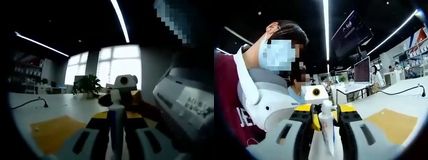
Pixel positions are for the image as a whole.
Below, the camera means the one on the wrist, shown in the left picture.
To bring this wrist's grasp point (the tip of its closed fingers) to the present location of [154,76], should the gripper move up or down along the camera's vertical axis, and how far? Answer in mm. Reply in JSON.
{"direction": "up", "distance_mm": 268}

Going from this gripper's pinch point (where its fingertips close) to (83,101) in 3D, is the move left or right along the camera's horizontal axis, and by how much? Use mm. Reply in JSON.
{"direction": "left", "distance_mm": 370}

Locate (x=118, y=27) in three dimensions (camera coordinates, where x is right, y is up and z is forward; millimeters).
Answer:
(168, 2158, 2178)

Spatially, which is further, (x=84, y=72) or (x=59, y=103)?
(x=84, y=72)

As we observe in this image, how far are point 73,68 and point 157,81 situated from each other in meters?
4.351

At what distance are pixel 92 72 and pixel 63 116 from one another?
3063 millimetres

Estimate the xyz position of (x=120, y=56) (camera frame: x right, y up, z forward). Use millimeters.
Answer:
(284, 1118, 2881)

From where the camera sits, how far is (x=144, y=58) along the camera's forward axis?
248.5 cm

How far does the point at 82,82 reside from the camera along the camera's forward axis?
1.003m

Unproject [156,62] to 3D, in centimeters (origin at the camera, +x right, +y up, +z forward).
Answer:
(165.6, 77.4, 229.0)

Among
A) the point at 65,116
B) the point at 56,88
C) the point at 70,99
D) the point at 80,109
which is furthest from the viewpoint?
the point at 56,88

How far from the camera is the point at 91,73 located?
10.398ft

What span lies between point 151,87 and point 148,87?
9.1cm

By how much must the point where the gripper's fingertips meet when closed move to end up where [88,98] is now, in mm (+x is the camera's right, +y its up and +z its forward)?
(-384, -197, 887)

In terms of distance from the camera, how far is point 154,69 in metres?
2.300

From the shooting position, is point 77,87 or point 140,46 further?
point 140,46

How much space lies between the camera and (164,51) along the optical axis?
7.125 ft

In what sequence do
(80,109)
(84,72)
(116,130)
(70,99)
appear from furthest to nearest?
(84,72)
(70,99)
(80,109)
(116,130)

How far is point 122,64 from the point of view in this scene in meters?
2.811

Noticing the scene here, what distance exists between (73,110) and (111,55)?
2973mm

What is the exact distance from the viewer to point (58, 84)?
12.575 feet

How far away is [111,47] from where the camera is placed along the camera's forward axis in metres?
3.062

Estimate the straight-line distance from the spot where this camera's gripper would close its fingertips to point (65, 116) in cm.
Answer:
29.3

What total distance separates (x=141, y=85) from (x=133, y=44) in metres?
1.848

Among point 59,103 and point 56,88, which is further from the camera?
point 56,88

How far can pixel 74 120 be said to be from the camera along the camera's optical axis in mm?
246

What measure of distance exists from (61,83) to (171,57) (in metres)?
6.252
